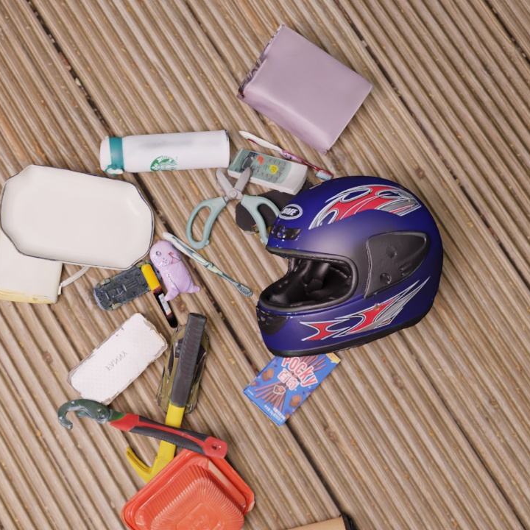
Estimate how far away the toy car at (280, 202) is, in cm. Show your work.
Edge pixels: (235, 217), (313, 185)
Actual span across the line of sight ≈ 15.0 cm
Span in the image = √((313 − 235)² + (217 − 185)²) = 84 px
Focal length ≈ 680 px
Distance = focal length × actual span / span in the image = 680 × 15.0 / 84 = 121.4 cm
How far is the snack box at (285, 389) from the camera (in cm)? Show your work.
Edge pixels: (334, 353), (272, 421)
Actual span across the line of sight ≈ 15.7 cm
Span in the image = √((334 − 272)² + (421 − 353)²) = 92 px
Distance = focal length × actual span / span in the image = 680 × 15.7 / 92 = 116.0 cm
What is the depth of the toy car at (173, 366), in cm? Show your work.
Edge pixels: (202, 315), (182, 405)
Actual span across the line of sight ≈ 15.7 cm
Span in the image = √((202 − 182)² + (405 − 315)²) = 92 px
Distance = focal length × actual span / span in the image = 680 × 15.7 / 92 = 116.0 cm
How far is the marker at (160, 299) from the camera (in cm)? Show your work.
Edge pixels: (144, 263), (174, 327)
Actual span across the line of sight ≈ 12.2 cm
Span in the image = √((174 − 144)² + (327 − 263)²) = 71 px
Distance = focal length × actual span / span in the image = 680 × 12.2 / 71 = 116.8 cm
